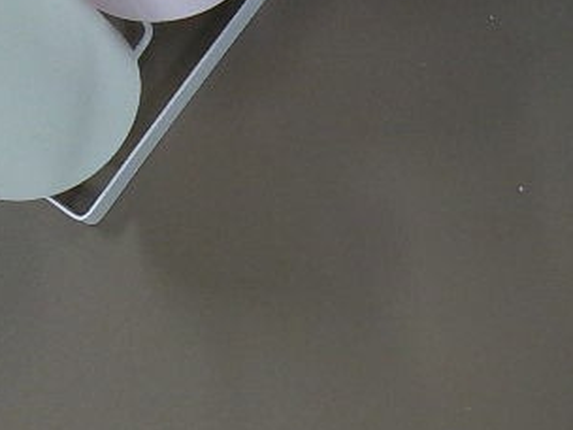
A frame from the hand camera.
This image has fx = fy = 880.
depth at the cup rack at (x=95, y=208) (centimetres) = 38.6
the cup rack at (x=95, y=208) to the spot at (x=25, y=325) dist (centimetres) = 6.0
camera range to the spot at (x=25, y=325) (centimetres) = 39.2
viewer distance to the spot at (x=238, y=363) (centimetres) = 37.7
